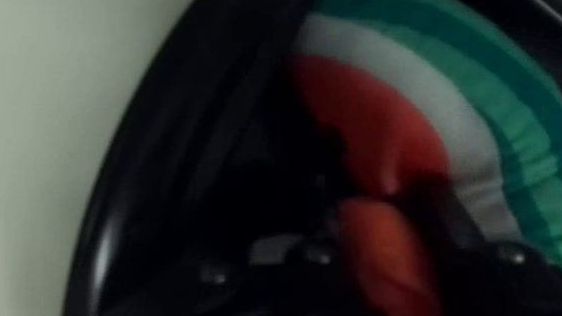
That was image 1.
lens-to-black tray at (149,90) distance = 5.6 inches
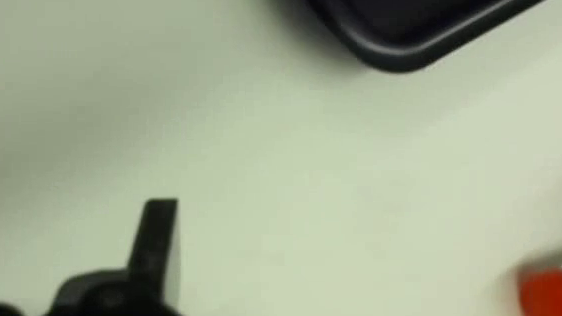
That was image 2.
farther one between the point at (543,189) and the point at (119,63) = the point at (543,189)
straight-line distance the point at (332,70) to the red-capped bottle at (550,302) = 6.2 inches
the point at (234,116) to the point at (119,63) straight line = 2.3 inches
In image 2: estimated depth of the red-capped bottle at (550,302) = 14.7 inches
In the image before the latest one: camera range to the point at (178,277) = 4.7 inches
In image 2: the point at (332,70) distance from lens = 14.0 inches
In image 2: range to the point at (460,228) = 15.0 inches
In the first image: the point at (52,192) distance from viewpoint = 6.3 inches
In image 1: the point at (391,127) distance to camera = 6.2 inches
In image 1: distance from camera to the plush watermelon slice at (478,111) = 6.4 inches
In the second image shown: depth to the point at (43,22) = 11.9 inches
